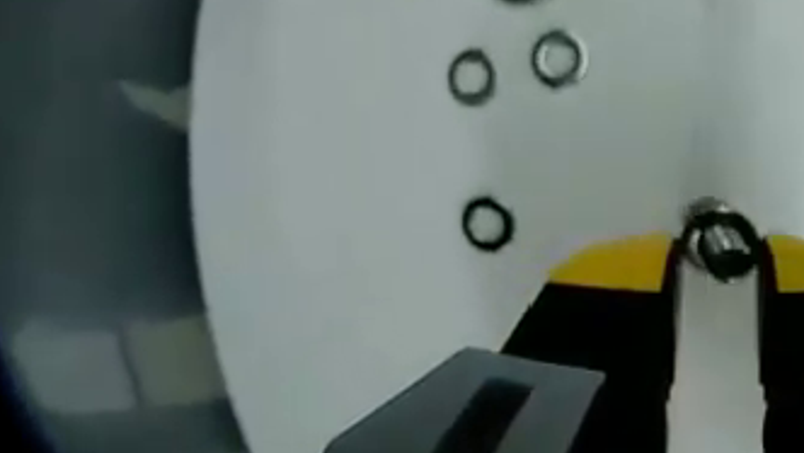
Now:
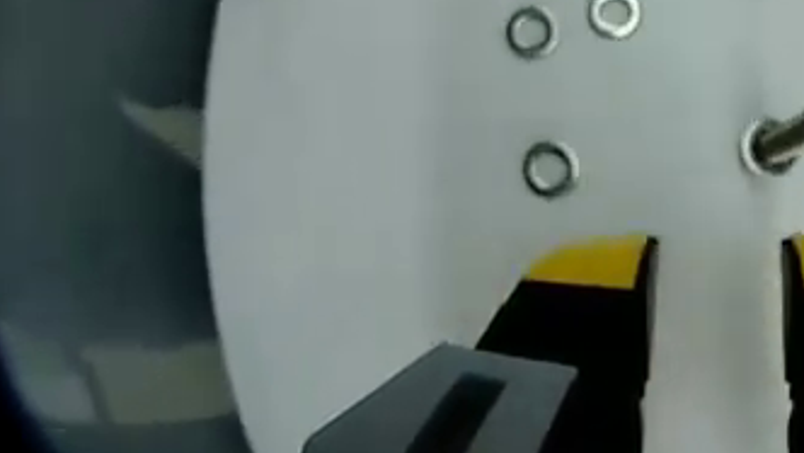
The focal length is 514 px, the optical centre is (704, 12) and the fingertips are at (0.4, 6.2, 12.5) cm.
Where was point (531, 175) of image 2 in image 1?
[472, 224]
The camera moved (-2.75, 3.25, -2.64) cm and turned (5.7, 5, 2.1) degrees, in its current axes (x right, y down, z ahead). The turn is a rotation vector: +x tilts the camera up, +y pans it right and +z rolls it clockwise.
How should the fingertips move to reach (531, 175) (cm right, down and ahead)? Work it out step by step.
Match in image 1: (472, 224)
Lens distortion: too large to triangulate
Estimated depth: about 15.7 cm
Right of the camera: about -5.7 cm
Down from the camera: about 5.4 cm
From the fingertips = (right, down, depth) - fingertips = (-5.7, 5.4, 15.7) - (0.4, 6.2, 12.5) = (-6.1, -0.8, 3.2) cm
Between the fingers? no
